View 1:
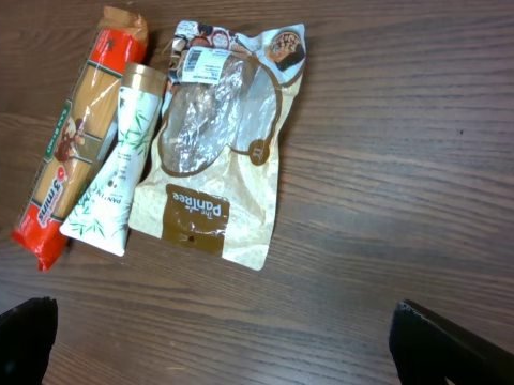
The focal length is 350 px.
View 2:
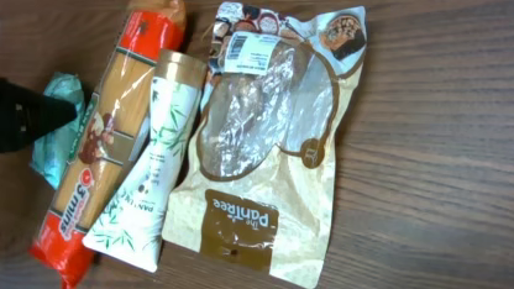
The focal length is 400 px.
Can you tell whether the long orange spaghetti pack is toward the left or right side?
left
